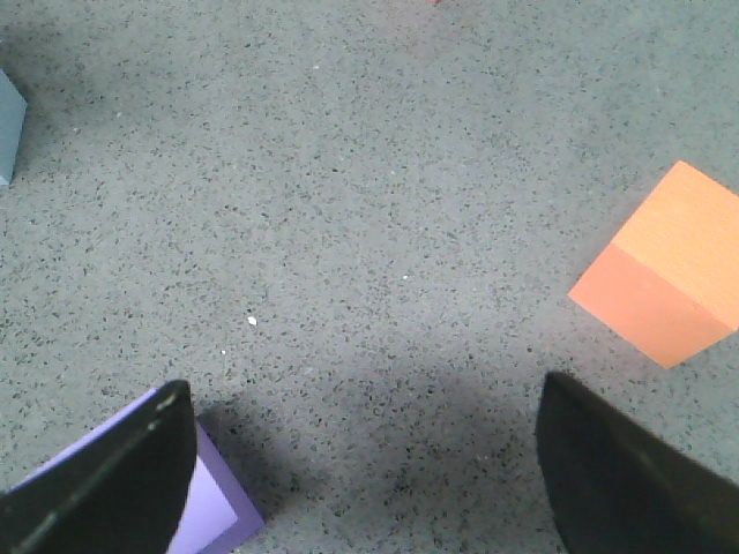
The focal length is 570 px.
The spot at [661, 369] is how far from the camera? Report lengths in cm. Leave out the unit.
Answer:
28.6
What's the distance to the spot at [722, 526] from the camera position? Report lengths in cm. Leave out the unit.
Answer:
6.5
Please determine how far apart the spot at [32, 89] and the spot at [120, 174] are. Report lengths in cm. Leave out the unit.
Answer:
9.1
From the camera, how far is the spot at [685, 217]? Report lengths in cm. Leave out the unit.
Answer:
25.2
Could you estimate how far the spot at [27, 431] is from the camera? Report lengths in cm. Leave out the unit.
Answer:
27.1
